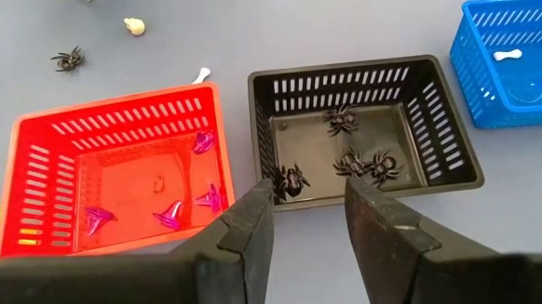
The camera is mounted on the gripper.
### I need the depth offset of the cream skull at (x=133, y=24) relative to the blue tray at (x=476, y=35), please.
7.7 cm

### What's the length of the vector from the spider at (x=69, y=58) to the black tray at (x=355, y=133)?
30.1 cm

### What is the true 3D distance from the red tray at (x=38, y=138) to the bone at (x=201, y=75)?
14.4 cm

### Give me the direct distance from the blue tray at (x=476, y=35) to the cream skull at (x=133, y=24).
32.7 cm

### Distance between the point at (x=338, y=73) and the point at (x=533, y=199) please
19.7 cm

